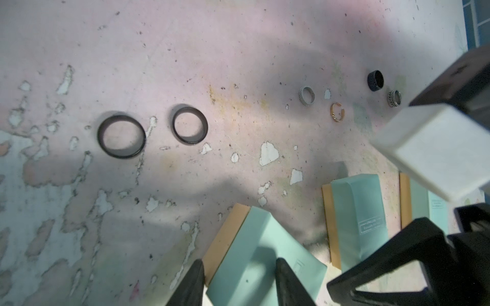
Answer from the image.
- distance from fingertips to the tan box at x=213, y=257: 1.8 cm.
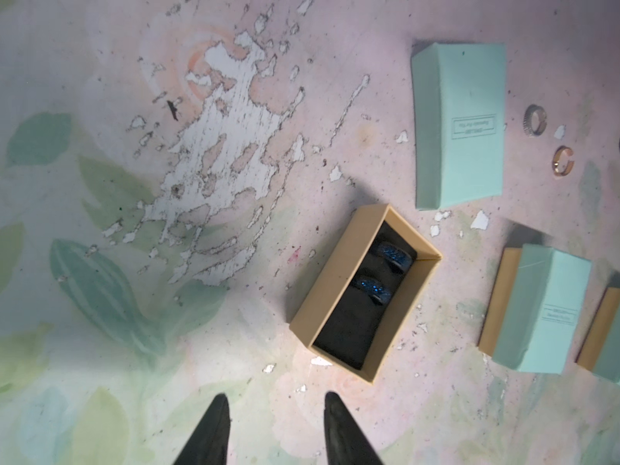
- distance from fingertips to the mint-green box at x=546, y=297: 18.9 cm.
